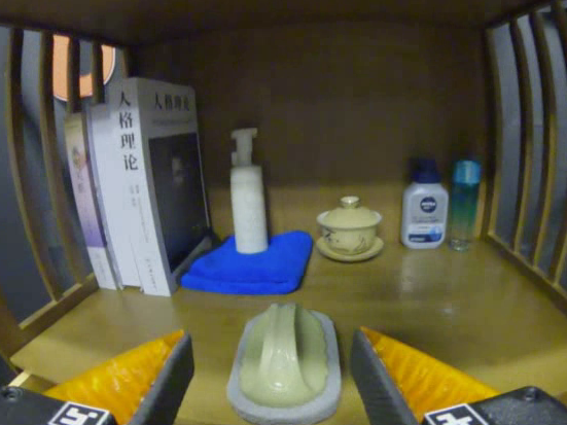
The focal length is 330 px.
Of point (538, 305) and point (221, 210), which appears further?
point (221, 210)

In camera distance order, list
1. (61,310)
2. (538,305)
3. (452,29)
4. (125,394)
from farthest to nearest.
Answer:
1. (452,29)
2. (61,310)
3. (538,305)
4. (125,394)

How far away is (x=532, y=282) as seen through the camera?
11.48 inches

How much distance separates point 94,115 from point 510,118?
50.3 centimetres

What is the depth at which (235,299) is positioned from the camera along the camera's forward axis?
341mm

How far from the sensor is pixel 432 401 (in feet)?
0.262

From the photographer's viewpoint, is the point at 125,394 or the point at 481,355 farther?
the point at 481,355

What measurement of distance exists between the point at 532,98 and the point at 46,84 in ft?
1.765

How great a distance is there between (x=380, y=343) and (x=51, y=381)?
260 millimetres

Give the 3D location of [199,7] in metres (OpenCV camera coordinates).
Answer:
(-0.097, -0.272, 0.303)

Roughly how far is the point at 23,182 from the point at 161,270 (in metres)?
0.186

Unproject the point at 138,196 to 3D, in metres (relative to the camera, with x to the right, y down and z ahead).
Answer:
(-0.149, -0.019, 0.319)

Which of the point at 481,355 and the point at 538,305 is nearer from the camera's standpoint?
the point at 481,355

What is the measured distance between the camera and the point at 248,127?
1.480 ft

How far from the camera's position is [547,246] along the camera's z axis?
273 mm

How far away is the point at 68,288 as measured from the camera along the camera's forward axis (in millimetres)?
321

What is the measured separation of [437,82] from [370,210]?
231mm

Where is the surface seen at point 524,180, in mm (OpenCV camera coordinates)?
(284, -42, 312)

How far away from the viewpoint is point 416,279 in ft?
1.154

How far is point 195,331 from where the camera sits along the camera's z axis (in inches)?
11.04

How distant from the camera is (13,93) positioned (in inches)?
8.68

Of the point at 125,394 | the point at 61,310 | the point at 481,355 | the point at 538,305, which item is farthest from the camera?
the point at 61,310

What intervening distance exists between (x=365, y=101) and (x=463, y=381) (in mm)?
414
